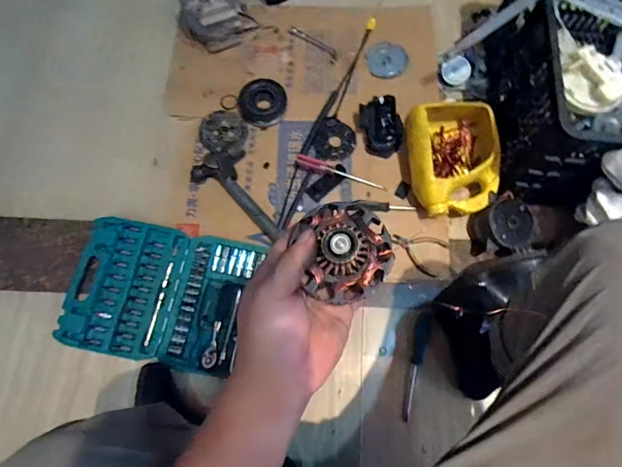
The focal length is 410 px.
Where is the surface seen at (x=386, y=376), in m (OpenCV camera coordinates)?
(0.143, 0.272, 0.768)

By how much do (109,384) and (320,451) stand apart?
1.332 feet

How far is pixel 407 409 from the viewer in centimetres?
74.6

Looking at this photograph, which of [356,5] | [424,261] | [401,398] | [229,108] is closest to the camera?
[401,398]

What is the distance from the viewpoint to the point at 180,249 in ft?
2.777

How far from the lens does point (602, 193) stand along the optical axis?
26.71 inches

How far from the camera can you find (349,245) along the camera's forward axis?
296 mm

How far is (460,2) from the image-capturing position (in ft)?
3.422

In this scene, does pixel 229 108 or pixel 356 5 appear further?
pixel 356 5

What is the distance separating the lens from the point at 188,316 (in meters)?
0.802

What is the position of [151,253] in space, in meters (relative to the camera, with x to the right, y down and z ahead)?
(-0.319, 0.041, 0.852)

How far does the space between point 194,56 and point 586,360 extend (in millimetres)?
1011

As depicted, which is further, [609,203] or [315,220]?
[609,203]

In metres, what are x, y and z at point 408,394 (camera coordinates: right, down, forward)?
(0.183, 0.302, 0.753)

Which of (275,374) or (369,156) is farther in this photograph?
(369,156)

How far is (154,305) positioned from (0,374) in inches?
11.60

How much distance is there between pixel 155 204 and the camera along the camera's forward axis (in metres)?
0.953

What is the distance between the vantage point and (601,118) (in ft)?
2.548

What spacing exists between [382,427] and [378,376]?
8.9 cm

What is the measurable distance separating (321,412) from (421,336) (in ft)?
0.770

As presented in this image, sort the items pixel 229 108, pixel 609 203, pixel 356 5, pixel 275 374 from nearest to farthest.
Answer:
pixel 275 374, pixel 609 203, pixel 229 108, pixel 356 5

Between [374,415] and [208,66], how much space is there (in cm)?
86.6

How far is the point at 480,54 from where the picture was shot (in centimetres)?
100.3
